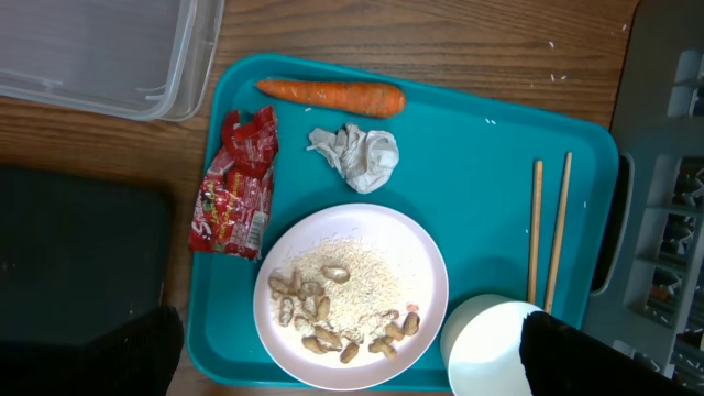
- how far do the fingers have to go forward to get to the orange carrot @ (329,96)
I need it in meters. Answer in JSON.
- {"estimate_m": 0.240}
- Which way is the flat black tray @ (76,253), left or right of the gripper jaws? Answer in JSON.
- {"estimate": "left"}
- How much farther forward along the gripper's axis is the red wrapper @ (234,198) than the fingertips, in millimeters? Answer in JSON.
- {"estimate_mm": 199}
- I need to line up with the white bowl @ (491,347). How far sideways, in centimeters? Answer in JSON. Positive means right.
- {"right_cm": 15.3}
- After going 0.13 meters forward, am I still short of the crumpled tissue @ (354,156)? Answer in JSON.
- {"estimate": true}
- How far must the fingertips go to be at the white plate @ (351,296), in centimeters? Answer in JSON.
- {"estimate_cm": 25.1}
